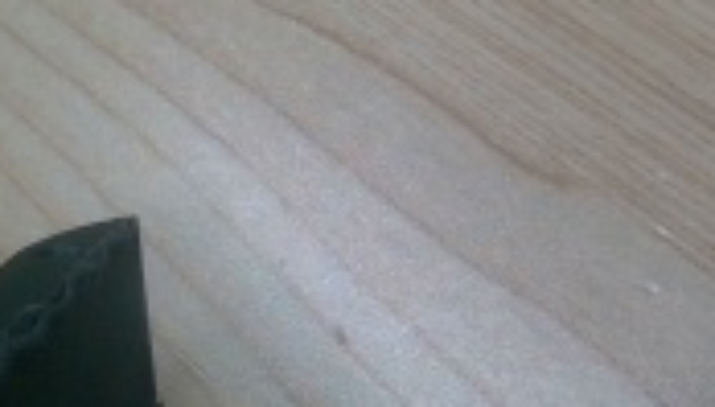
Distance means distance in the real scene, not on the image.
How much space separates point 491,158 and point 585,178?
12 mm

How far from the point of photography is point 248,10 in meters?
0.130

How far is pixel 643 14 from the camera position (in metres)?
0.125

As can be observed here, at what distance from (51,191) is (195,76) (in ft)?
0.080

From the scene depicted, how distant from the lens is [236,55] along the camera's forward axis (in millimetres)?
126

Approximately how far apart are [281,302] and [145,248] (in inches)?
0.74

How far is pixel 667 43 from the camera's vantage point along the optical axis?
0.402ft

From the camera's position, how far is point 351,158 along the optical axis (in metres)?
0.117

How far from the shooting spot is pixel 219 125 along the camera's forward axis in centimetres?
12.1

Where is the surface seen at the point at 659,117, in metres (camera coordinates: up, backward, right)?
(0.012, -0.116, 0.041)

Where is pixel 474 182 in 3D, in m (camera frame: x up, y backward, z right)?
(0.003, -0.113, 0.015)

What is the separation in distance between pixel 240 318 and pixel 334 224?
0.016m

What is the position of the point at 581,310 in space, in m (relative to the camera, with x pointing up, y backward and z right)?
(-0.013, -0.104, 0.027)

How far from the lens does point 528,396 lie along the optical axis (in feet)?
0.327

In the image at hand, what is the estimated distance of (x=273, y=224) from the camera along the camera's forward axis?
11.3 cm

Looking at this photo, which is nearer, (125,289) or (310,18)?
(125,289)

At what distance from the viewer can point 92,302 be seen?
0.258ft

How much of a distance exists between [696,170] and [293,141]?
2.07 inches

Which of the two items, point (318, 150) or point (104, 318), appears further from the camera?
point (318, 150)

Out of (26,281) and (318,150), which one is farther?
(318,150)
